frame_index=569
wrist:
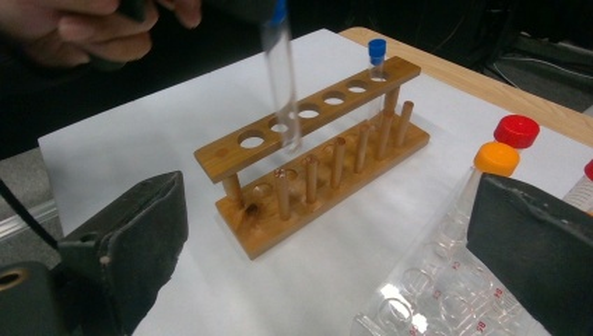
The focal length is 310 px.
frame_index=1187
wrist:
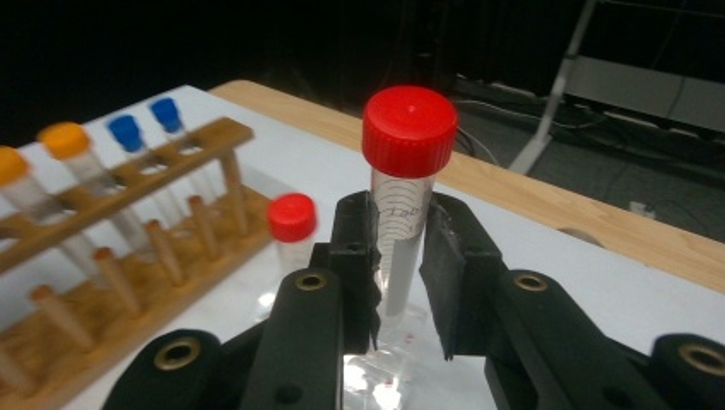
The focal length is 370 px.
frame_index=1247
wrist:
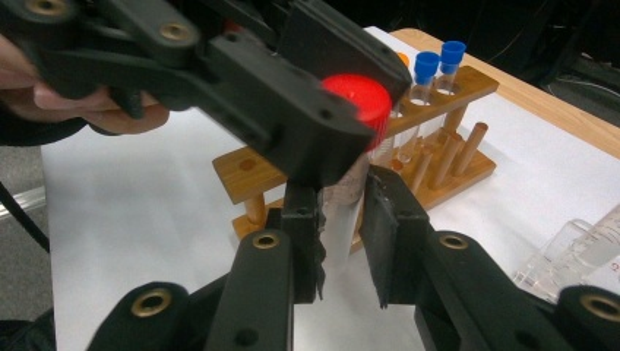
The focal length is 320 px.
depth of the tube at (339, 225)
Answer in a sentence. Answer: Seen from the camera, the tube at (339, 225) lies at a depth of 0.118 m.
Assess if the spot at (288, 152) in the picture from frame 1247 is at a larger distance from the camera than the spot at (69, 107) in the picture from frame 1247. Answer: Nope
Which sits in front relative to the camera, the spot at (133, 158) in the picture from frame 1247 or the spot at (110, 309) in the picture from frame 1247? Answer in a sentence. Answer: Looking at the spot at (133, 158) in the picture from frame 1247 and the spot at (110, 309) in the picture from frame 1247, the camera sits closer to the spot at (110, 309) in the picture from frame 1247.
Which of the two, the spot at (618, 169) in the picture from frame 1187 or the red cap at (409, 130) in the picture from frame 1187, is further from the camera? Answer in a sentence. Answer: For the spot at (618, 169) in the picture from frame 1187 versus the red cap at (409, 130) in the picture from frame 1187, the deeper object is the spot at (618, 169) in the picture from frame 1187.
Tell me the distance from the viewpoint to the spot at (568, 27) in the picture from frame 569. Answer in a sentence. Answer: The spot at (568, 27) in the picture from frame 569 is at a depth of 1.642 m.
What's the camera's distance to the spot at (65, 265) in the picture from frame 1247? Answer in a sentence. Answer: The range from the camera to the spot at (65, 265) in the picture from frame 1247 is 0.242 m.
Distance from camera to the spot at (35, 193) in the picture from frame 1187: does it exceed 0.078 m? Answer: Yep
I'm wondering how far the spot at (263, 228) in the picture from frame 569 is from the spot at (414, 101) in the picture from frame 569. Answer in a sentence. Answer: The distance from the spot at (414, 101) in the picture from frame 569 to the spot at (263, 228) in the picture from frame 569 is 0.281 m.
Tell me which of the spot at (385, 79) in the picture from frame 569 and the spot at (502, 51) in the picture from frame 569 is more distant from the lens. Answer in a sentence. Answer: Of the spot at (385, 79) in the picture from frame 569 and the spot at (502, 51) in the picture from frame 569, the one with the larger depth is the spot at (502, 51) in the picture from frame 569.
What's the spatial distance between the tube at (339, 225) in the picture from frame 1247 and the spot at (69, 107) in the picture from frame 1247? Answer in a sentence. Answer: Measured in 3D, the distance from the tube at (339, 225) in the picture from frame 1247 to the spot at (69, 107) in the picture from frame 1247 is 0.100 m.
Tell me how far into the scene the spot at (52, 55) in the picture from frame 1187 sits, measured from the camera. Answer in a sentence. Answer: The spot at (52, 55) in the picture from frame 1187 appears at a camera distance of 0.900 m.
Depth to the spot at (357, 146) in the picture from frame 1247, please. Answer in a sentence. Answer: The distance from the camera to the spot at (357, 146) in the picture from frame 1247 is 0.062 m.
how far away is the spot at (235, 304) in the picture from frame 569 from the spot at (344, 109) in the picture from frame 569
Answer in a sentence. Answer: Going straight from the spot at (344, 109) in the picture from frame 569 to the spot at (235, 304) in the picture from frame 569 covers 0.188 m.
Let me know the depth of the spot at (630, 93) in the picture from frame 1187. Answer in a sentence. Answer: Along the camera's viewing axis, the spot at (630, 93) in the picture from frame 1187 is 1.356 m out.
